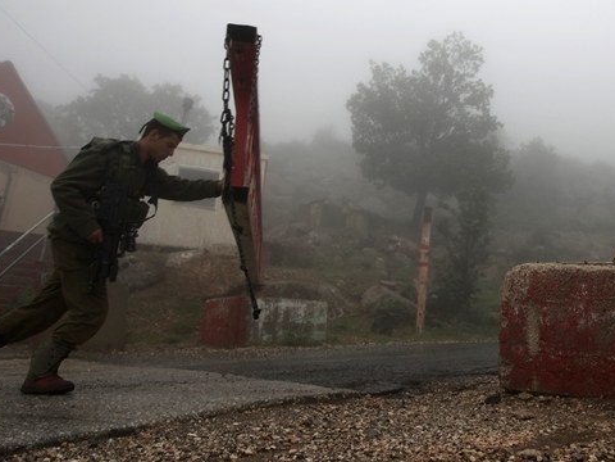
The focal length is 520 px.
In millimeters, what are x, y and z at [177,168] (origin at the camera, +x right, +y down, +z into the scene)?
(-3951, -1896, 15976)

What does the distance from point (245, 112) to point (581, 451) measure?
8.48 ft

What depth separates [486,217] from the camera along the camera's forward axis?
15350 mm

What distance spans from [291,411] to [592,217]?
1528 inches

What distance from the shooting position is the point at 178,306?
1190 cm

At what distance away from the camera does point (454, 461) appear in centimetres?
211

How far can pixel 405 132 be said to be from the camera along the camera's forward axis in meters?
30.1

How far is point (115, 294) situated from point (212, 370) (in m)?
2.84

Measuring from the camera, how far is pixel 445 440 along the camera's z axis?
95.3 inches

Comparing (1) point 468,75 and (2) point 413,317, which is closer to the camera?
(2) point 413,317

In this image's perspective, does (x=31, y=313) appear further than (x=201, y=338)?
No

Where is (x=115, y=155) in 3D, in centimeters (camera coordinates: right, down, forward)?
(-116, -45, 319)

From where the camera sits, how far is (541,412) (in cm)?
301

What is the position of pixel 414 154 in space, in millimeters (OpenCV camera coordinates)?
(6201, -4414, 29632)

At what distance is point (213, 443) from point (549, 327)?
7.28 ft

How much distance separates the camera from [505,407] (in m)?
3.19

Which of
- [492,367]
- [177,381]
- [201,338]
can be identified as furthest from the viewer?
[201,338]

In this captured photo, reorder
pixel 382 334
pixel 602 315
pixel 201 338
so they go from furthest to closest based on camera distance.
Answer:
pixel 382 334
pixel 201 338
pixel 602 315

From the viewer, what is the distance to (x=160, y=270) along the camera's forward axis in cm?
1358

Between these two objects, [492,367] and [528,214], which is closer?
[492,367]

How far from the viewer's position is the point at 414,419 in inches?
116

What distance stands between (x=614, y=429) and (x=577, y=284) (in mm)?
929

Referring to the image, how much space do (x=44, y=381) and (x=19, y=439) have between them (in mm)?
983
